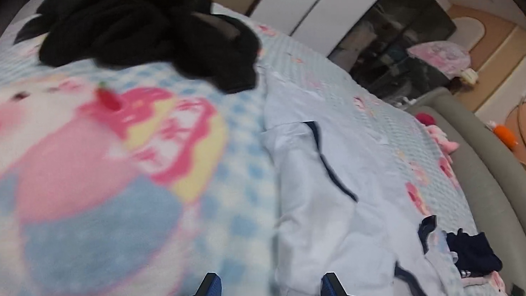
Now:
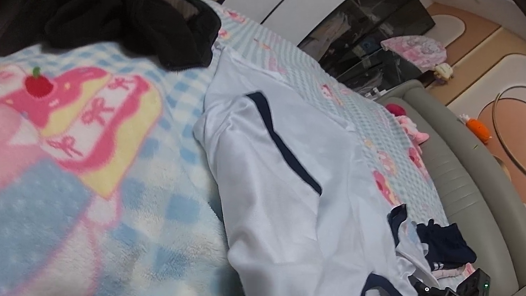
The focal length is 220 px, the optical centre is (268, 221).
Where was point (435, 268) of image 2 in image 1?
[462, 276]
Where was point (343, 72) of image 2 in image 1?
[373, 81]
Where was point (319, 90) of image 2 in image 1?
[353, 103]
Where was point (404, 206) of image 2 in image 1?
[433, 217]
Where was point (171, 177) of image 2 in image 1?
[246, 189]
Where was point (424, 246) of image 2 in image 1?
[453, 254]
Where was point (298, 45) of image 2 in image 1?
[328, 56]
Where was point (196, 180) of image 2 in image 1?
[265, 193]
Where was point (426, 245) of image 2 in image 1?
[455, 253]
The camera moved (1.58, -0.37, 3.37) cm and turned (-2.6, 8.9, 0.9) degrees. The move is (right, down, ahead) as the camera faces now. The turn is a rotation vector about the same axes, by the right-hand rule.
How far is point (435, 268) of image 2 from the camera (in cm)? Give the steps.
Match in image 1: (462, 276)
Lens distortion: too large to triangulate
Depth by eye ~ 38.0 cm
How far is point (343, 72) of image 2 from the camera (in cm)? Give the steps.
Match in image 1: (373, 81)
Lens distortion: too large to triangulate
Depth by eye ~ 172.9 cm
